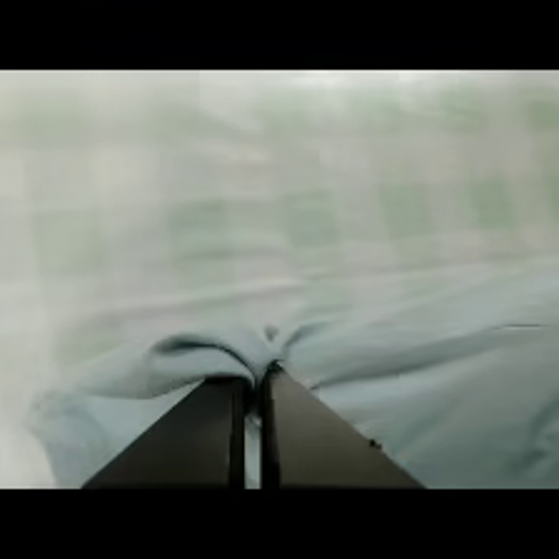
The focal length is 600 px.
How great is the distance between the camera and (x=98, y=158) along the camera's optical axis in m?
0.365

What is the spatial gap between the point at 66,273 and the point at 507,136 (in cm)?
35.6

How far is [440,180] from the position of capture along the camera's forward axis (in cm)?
44.6

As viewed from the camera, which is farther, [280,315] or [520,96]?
[520,96]

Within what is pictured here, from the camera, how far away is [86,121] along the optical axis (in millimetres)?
368

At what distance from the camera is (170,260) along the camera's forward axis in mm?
365

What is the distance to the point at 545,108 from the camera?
500 millimetres

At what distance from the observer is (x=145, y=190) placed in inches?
14.58

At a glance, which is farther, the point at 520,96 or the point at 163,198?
the point at 520,96

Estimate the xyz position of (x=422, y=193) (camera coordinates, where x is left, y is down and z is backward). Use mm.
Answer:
(-119, -70, -438)

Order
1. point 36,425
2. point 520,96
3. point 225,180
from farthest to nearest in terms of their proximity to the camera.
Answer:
point 520,96 > point 225,180 > point 36,425

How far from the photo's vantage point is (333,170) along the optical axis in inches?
16.48

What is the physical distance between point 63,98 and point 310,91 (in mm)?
169

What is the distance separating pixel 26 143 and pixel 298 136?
0.177 m

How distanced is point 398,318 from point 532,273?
0.128m

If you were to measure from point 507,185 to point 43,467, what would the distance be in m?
0.384

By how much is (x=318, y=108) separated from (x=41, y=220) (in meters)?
0.206

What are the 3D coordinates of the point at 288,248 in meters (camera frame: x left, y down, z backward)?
(-0.018, -0.027, -0.392)

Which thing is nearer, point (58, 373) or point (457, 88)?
point (58, 373)

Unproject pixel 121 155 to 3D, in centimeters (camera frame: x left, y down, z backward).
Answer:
(8.6, -8.2, -37.0)

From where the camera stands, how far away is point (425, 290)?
0.419 meters

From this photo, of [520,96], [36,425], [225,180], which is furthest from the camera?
[520,96]

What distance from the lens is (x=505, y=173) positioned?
0.469 m
